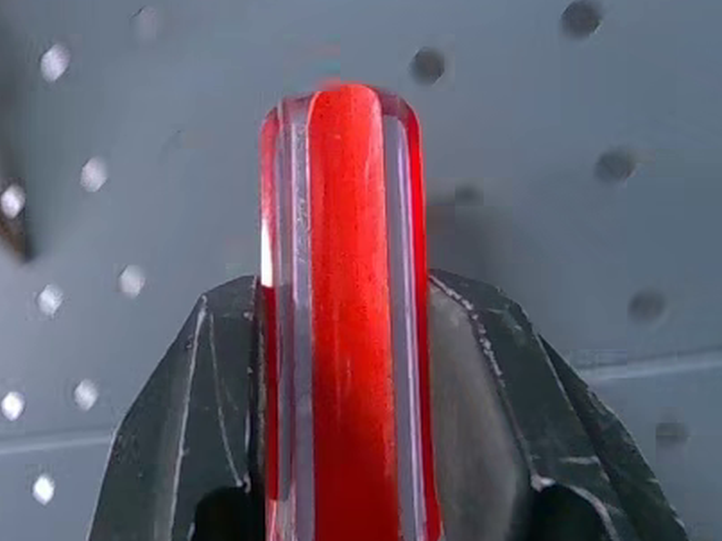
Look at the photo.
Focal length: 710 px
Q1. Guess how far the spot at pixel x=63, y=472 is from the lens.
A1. 169 mm

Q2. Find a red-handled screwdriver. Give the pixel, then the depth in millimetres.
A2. x=339, y=343, 88 mm

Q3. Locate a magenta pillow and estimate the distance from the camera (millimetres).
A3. no magenta pillow in view

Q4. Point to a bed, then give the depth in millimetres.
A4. no bed in this image

